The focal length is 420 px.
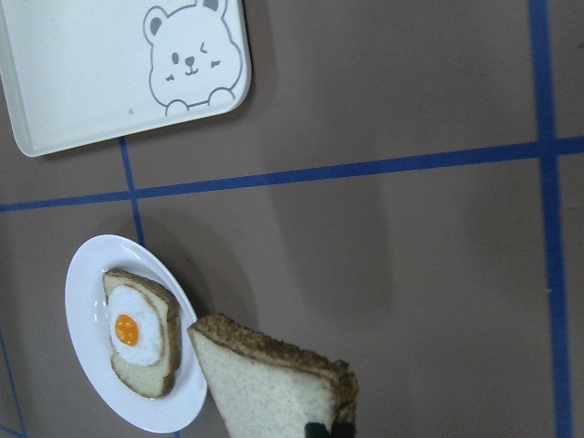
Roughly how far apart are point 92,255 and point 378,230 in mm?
329

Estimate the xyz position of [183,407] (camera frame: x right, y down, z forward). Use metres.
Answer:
(-0.117, 0.203, 0.450)

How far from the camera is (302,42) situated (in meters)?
0.332

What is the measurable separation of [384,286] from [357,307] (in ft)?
0.104

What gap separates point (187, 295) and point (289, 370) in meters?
0.318

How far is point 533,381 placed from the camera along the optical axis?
29.0 centimetres

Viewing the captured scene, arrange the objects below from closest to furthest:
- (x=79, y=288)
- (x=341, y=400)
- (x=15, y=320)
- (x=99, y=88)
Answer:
(x=341, y=400)
(x=99, y=88)
(x=79, y=288)
(x=15, y=320)

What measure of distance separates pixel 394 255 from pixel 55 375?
22.18 inches

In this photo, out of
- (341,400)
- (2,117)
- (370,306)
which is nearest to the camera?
(341,400)

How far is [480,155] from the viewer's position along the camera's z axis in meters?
0.281

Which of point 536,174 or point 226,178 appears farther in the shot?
point 226,178

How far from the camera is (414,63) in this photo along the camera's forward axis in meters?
0.293

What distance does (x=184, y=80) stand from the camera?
0.396 m

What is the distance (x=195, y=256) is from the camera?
432 mm

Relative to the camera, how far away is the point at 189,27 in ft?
1.255

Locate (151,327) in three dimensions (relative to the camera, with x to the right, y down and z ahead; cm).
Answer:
(-15.0, 11.6, 44.7)

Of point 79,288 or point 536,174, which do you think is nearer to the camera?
point 536,174

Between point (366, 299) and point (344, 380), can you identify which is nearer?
point (344, 380)

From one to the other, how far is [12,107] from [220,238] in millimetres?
355

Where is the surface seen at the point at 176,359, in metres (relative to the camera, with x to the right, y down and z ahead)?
(-0.126, 0.153, 0.455)

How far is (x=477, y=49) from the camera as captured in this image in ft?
0.891

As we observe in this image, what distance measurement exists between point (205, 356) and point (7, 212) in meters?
0.577

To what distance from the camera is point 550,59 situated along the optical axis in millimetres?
253
